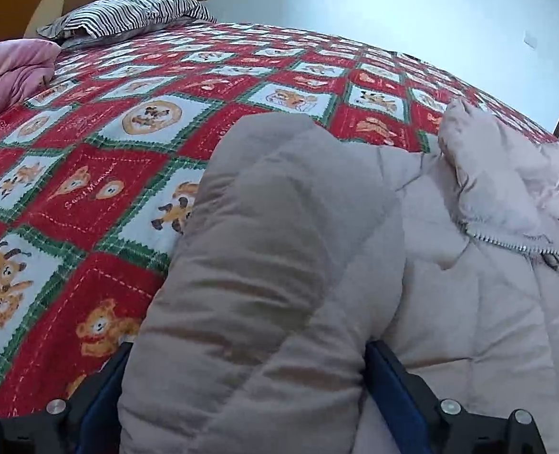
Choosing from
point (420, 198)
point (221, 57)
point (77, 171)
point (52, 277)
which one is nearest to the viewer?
point (52, 277)

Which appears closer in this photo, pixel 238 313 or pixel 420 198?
pixel 238 313

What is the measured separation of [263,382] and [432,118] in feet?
1.298

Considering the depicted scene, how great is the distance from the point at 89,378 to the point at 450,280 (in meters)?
0.151

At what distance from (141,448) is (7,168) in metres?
0.288

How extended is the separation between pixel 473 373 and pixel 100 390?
0.130 meters

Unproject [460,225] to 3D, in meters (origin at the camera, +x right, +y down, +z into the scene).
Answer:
(0.107, -0.004, 0.150)

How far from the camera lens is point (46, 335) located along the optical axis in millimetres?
92

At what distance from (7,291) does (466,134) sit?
0.304 m

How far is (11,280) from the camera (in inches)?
4.23

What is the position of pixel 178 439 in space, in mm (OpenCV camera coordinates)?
(-25, 54, 57)

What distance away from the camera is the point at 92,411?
57 millimetres

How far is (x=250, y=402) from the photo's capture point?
2.59 inches

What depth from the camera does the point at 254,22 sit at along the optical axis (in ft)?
5.103

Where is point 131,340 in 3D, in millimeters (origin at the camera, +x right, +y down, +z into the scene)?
(-60, 45, 101)

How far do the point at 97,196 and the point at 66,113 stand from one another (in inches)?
8.05

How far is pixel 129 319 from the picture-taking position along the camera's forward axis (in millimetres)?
108

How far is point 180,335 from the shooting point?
0.240 ft

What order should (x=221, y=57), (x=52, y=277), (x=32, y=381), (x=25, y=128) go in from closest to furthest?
(x=32, y=381), (x=52, y=277), (x=25, y=128), (x=221, y=57)

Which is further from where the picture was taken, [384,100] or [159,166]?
[384,100]

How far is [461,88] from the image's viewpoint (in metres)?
0.634

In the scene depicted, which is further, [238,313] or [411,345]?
[411,345]

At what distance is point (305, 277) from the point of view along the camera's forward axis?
0.292ft
